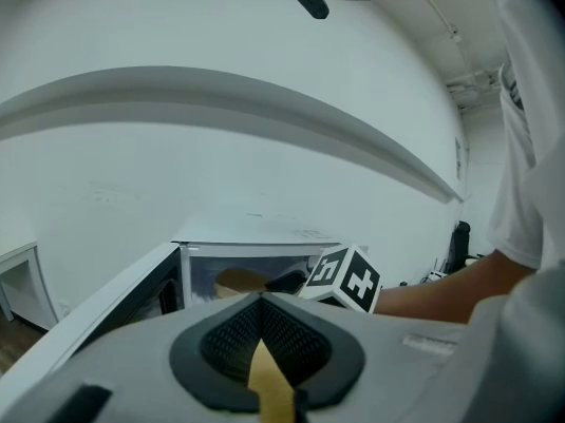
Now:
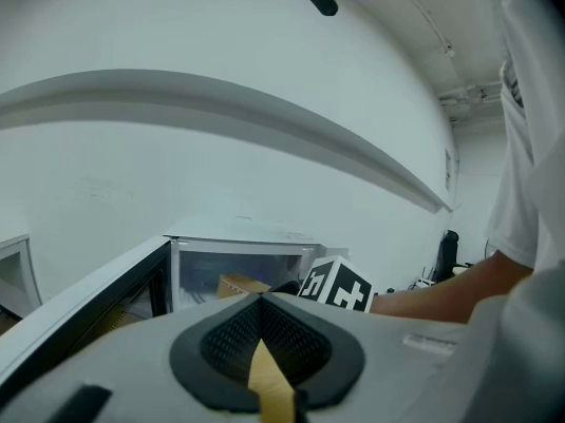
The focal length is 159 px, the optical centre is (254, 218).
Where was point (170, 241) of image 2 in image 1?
[179, 247]
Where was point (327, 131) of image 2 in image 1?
[338, 122]
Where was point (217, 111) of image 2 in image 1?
[221, 106]
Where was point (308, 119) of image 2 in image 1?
[318, 110]
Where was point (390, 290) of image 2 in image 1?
[402, 284]
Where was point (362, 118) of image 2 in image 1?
[373, 107]
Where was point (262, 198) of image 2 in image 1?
[273, 195]
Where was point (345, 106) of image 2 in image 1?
[355, 95]
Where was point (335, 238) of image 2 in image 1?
[352, 235]
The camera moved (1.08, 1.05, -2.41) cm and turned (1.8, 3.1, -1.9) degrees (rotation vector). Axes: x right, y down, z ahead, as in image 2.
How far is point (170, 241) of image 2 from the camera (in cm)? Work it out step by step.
Same point in image 1: (179, 247)
Lens distortion: too large to triangulate
Estimated depth ≈ 27.0 cm
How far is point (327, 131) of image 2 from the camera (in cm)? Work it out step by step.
Same point in image 1: (338, 122)
Lens distortion: too large to triangulate
Estimated depth ≈ 72.7 cm
